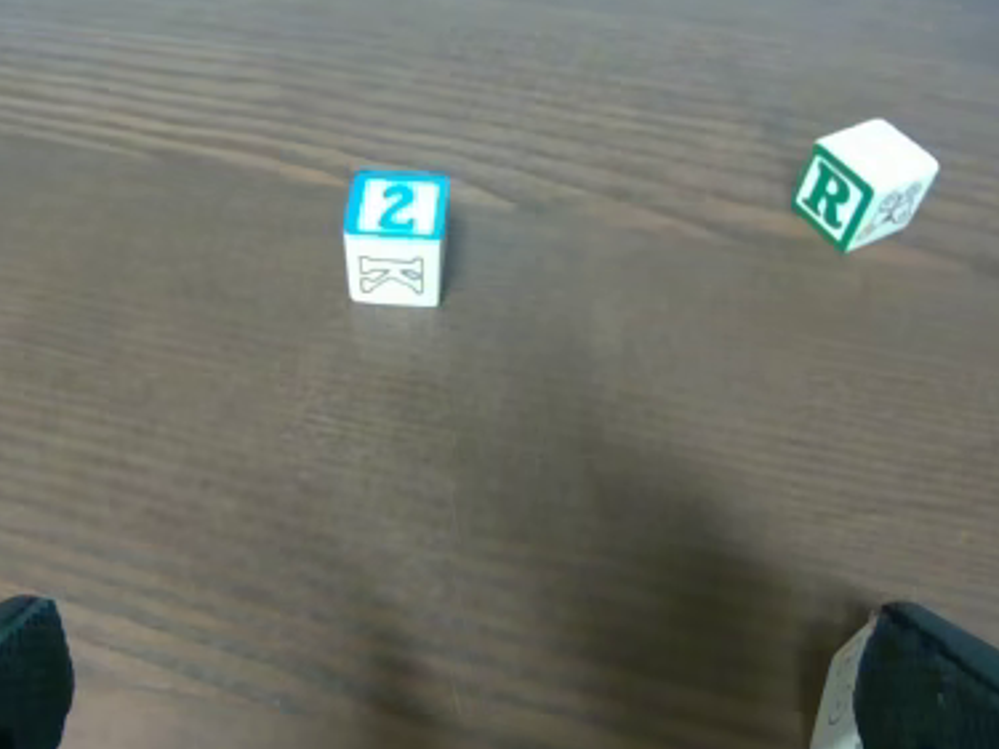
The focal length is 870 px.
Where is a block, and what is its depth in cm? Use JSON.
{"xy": [867, 179], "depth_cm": 28.1}
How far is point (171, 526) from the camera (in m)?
0.23
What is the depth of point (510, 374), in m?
0.26
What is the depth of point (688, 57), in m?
0.37
